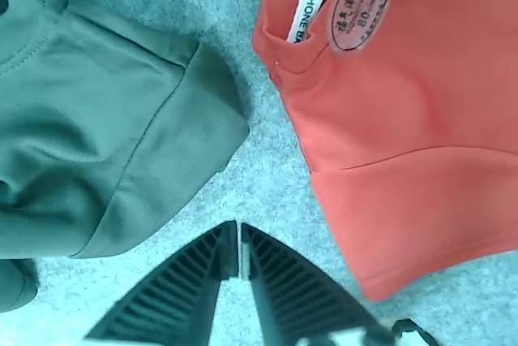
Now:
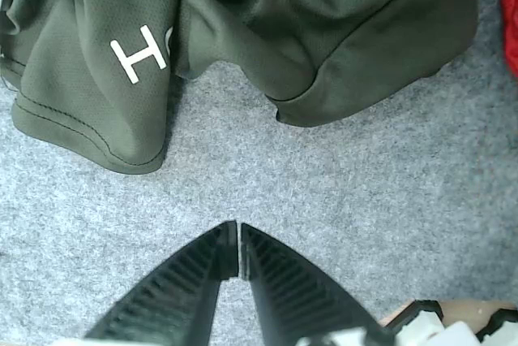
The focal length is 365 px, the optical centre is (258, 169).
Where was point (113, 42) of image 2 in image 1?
out of view
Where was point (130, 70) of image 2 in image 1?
out of view
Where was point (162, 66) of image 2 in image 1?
out of view
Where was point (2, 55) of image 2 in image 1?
out of view
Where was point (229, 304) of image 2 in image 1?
out of view
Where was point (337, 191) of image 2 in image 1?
hidden
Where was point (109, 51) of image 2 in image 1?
out of view
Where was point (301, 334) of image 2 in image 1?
on the gripper
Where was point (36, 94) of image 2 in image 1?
out of view
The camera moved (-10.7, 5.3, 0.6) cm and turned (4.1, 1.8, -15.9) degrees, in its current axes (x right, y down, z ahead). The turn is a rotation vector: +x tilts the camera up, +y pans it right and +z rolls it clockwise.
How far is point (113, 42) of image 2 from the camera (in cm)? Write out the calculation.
Match in image 1: out of view, so can't triangulate
Depth ≈ 14.4 cm
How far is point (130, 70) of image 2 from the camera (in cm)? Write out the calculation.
Match in image 1: out of view, so can't triangulate
Depth ≈ 15.1 cm
